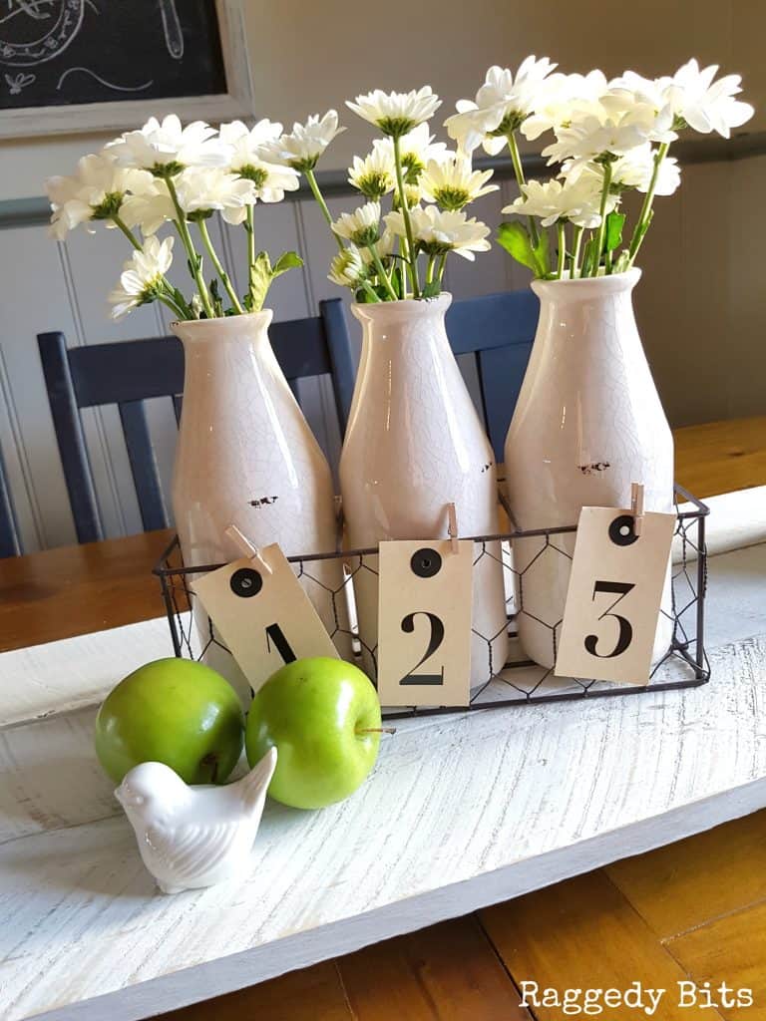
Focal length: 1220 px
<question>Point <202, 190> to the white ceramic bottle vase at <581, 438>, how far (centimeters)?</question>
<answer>23 cm</answer>
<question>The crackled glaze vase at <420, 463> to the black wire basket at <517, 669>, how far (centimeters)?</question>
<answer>15 cm</answer>
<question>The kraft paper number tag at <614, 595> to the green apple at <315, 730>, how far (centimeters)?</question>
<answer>19 cm</answer>
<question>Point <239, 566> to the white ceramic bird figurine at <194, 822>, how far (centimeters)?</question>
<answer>14 cm</answer>
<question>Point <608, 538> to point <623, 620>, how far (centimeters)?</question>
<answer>5 cm</answer>
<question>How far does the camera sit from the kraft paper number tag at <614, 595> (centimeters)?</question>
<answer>65 cm</answer>
